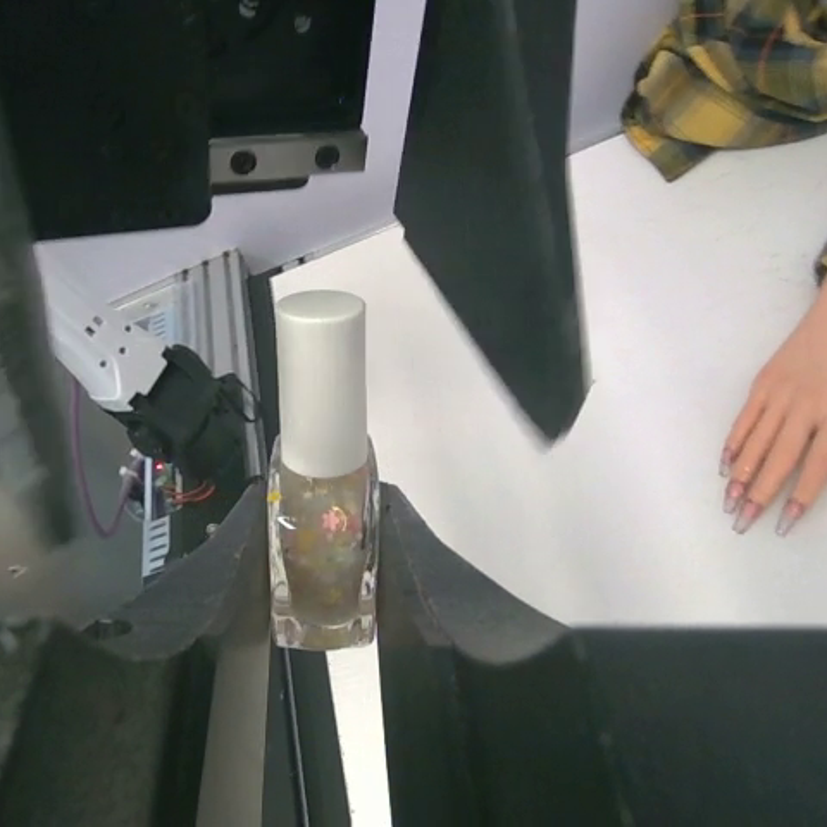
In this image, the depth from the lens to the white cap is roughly 11 cm.
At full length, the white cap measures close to 3 cm.
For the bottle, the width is 2 cm.
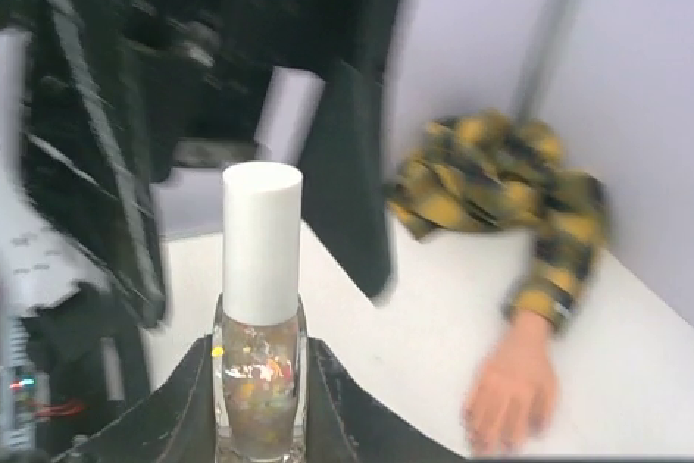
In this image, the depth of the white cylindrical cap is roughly 11 cm.
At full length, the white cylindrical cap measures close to 3 cm.
